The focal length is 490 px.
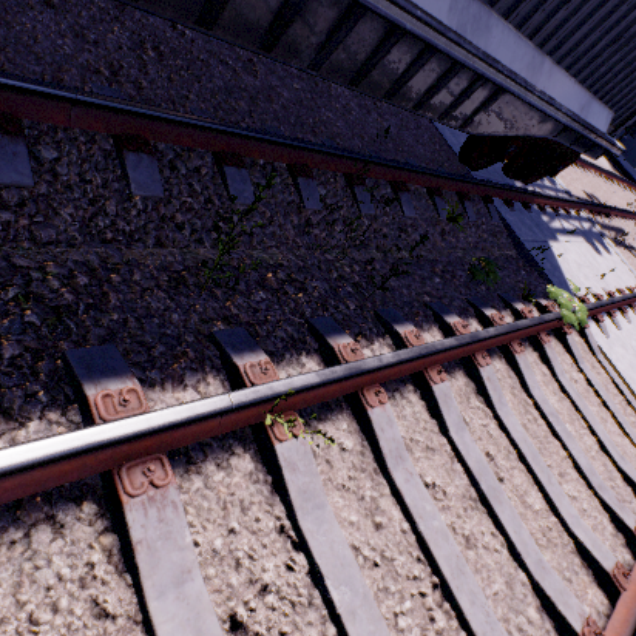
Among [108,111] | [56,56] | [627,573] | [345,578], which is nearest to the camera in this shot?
[345,578]

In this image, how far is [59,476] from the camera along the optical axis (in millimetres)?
1712

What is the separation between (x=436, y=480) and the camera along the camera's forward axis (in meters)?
3.17

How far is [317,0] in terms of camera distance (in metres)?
2.97

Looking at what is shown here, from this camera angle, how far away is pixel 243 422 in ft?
7.63

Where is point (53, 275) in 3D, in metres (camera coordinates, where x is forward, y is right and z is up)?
(2.37, -1.30, 0.21)

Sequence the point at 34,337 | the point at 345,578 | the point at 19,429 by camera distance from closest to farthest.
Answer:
the point at 19,429
the point at 34,337
the point at 345,578

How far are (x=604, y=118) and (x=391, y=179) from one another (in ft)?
11.6

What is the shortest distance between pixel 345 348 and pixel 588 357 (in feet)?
14.5

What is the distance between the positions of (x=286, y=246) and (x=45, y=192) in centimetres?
168

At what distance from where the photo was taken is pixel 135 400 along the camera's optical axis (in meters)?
2.03

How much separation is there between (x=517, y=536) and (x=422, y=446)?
83 centimetres

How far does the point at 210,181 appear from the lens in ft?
11.3

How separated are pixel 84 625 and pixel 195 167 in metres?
2.73

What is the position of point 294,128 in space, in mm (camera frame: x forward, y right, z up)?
(4632, -235, 1794)

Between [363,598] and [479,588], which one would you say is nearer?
[363,598]

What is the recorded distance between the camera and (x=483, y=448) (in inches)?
146

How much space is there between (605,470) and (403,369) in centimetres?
276

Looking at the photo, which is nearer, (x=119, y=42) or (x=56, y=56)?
(x=56, y=56)

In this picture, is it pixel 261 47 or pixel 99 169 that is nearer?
pixel 99 169

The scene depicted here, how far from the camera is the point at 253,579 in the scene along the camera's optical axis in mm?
2116

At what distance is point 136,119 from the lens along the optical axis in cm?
305

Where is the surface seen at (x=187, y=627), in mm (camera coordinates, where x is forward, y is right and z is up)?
(1787, -473, -1113)
